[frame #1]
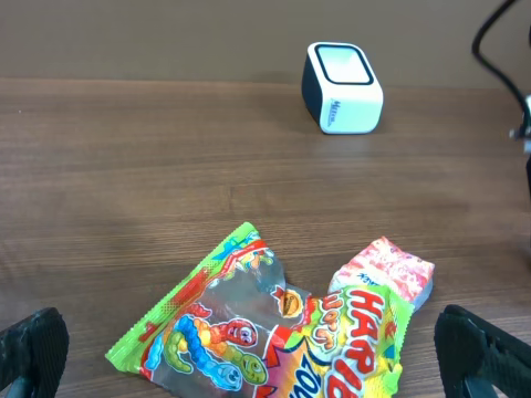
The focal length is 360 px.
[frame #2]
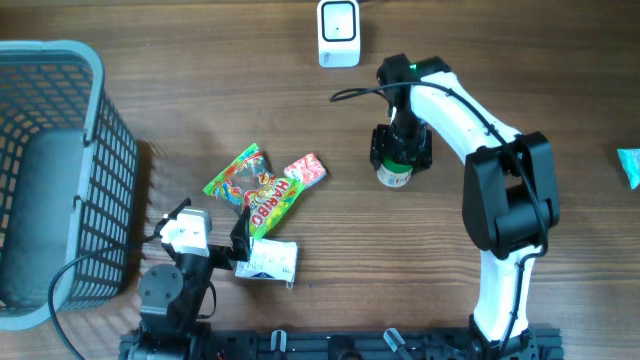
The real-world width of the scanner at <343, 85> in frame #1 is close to 112mm.
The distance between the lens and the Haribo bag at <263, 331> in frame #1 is 201mm.
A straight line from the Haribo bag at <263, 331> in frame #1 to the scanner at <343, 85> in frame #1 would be 369mm long.
